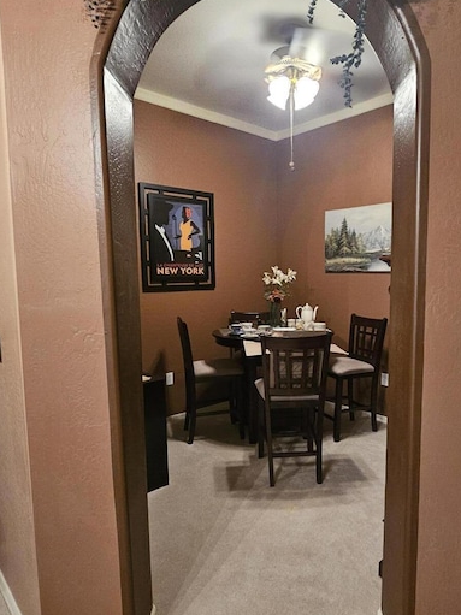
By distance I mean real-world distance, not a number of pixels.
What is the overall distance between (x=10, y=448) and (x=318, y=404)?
1.75 metres

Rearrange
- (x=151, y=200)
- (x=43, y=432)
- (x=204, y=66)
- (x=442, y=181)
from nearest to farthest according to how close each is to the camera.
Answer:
(x=442, y=181) < (x=43, y=432) < (x=204, y=66) < (x=151, y=200)

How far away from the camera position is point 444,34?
43.6 inches

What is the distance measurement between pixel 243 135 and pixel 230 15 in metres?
1.97

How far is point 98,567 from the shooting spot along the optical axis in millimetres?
1370

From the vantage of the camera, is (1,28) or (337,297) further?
(337,297)

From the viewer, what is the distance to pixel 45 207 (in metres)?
1.30

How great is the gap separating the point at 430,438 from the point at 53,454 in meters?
1.21

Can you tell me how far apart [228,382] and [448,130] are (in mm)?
3069

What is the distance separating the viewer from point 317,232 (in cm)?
435

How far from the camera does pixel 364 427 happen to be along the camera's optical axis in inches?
138

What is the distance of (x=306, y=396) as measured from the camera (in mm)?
2603

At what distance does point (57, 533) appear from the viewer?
1.37 metres

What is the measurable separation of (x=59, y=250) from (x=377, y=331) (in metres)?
2.86

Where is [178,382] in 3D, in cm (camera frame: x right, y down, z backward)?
(-49, 76, -411)

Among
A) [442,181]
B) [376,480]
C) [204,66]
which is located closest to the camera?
[442,181]

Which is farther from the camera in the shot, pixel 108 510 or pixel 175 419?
pixel 175 419

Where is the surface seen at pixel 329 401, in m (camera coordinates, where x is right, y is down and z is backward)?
(1.04, 0.97, -4.01)

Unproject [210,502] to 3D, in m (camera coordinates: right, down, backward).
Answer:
(-0.11, 1.20, -2.45)

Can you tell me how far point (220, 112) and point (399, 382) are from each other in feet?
12.2

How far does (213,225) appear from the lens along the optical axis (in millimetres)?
4271

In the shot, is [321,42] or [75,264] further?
[321,42]

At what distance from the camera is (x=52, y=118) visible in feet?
4.20
